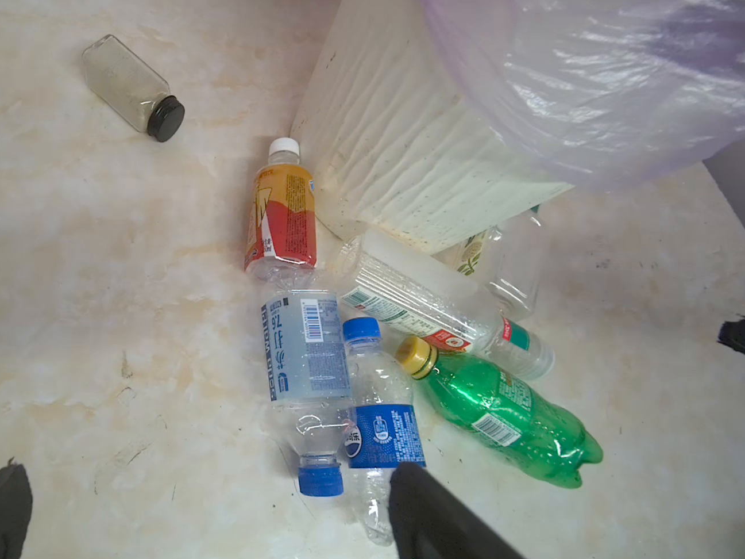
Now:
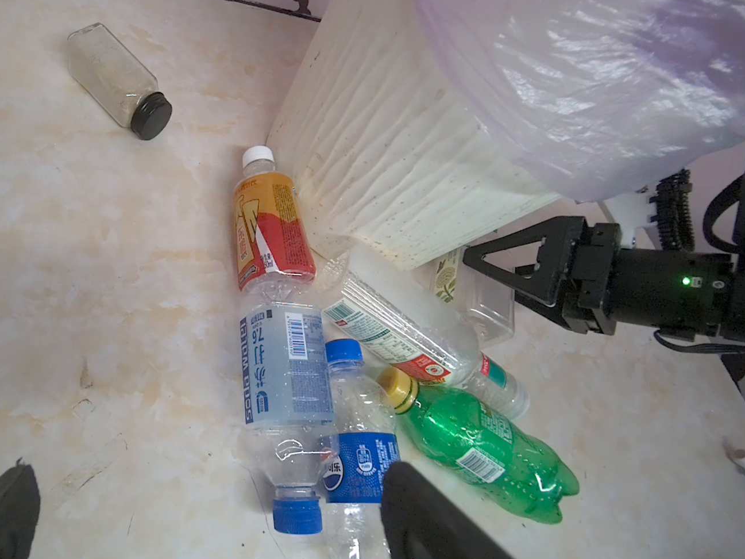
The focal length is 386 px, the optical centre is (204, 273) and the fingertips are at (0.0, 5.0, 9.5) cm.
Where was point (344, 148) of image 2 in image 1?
[365, 148]
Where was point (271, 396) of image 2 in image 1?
[291, 377]
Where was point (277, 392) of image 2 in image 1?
[296, 373]
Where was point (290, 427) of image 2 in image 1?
[309, 404]
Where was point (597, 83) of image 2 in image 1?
[610, 92]
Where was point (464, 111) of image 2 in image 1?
[479, 120]
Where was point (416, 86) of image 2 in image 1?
[432, 92]
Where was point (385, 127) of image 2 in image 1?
[403, 129]
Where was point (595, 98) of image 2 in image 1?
[610, 104]
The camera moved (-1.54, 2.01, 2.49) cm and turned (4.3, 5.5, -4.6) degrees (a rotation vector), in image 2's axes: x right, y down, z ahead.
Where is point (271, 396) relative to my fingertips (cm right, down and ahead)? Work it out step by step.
In image 1: (291, 377)
Lens distortion: small
Without the rotation = (291, 377) rotated by (-4.3, -5.5, 4.6) degrees = (245, 412)
Shift in x = 245 − 271 = -26 px
Pixels from centre = 245 − 204 = 41 px
Depth = (focal length × move right − pixels from centre × move ahead) / shift = (386 × (-1.54) − 41 × 2.49) / (-26) = (-594.44 − 102.09) / (-26) = -696.53 / (-26) = 26.8 cm
Right of the camera ≈ 4.7 cm
Down from the camera ≈ 8.0 cm
From the fingertips = (right, down, depth) − fingertips = (4.7, 8.0, 26.8) − (0.0, 5.0, 9.5) = (4.7, 3.0, 17.3) cm
Would the fingertips close on that exact spot? no
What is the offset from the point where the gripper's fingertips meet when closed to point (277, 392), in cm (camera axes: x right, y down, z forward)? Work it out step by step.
In image 1: (296, 373)
Lens distortion: small
Without the rotation = (296, 373) rotated by (-4.3, -5.5, 4.6) degrees = (250, 408)
Shift in x = 250 − 277 = -27 px
Pixels from centre = 250 − 204 = 46 px
Depth = (focal length × move right − pixels from centre × move ahead) / shift = (386 × (-1.54) − 46 × 2.49) / (-27) = (-594.44 − 114.54) / (-27) = -708.98 / (-27) = 26.3 cm
Right of the camera ≈ 5.0 cm
Down from the camera ≈ 7.6 cm
From the fingertips = (right, down, depth) − fingertips = (5.0, 7.6, 26.3) − (0.0, 5.0, 9.5) = (5.0, 2.6, 16.8) cm
Would the fingertips close on that exact spot? no
